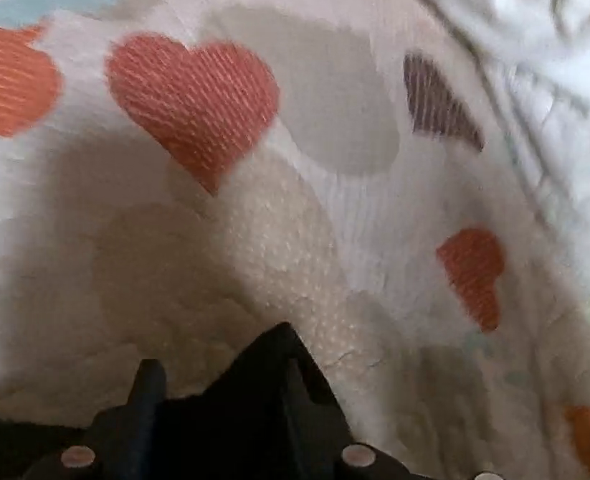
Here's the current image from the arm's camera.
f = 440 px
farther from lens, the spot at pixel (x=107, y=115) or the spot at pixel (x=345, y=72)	spot at pixel (x=345, y=72)
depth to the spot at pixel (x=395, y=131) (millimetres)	254
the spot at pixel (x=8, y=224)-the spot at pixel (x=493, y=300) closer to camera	spot at pixel (x=8, y=224)
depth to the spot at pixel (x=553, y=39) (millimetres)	293
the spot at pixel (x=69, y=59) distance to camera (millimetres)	191
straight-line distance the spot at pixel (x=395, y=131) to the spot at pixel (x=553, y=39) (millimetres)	191
